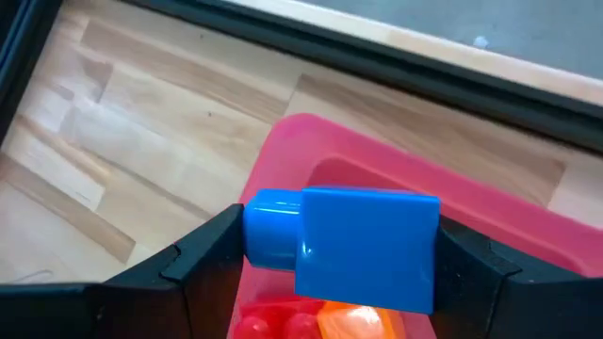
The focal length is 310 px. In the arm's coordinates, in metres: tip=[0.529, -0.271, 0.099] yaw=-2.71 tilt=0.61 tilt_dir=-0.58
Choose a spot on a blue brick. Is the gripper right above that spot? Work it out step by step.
Blue brick: pixel (353, 247)
Going straight down, the gripper lands at: (330, 221)
Offset right in the picture ~ 0.012 m
Offset up in the picture ~ -0.007 m
Picture right, in the arm's axes = (cos(yaw), sin(yaw)) = (cos(-2.71), sin(-2.71)) = (-0.908, -0.418)
Picture up, in the arm's axes = (-sin(yaw), cos(yaw)) = (0.418, -0.908)
Move = offset right * picture right + offset up * picture up = 0.012 * (-0.908, -0.418) + (-0.007) * (0.418, -0.908) = (-0.014, 0.001) m
Goal = tip + move = (0.529, -0.271) + (-0.014, 0.001) = (0.515, -0.270) m
Distance to move = sqrt((-0.014)**2 + 0.001**2) = 0.014 m
Lined up (within 0.02 m)? 0.014 < 0.02, so yes
